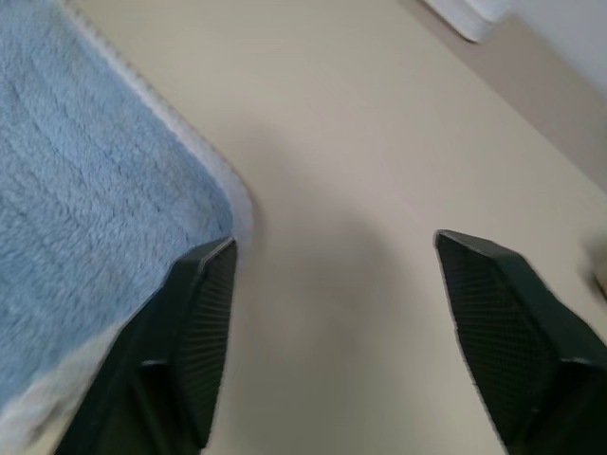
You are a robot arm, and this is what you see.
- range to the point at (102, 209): 13 cm
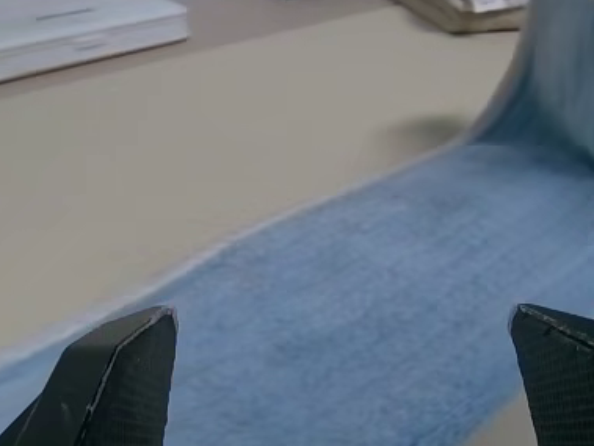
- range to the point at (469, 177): 30 cm
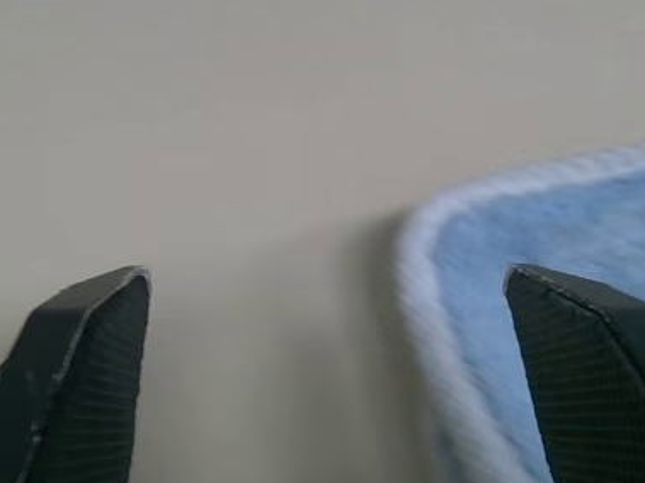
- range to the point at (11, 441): 6 cm
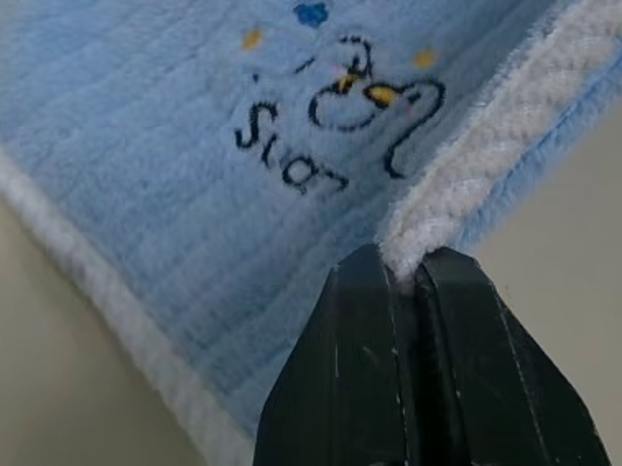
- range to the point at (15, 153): 16 cm
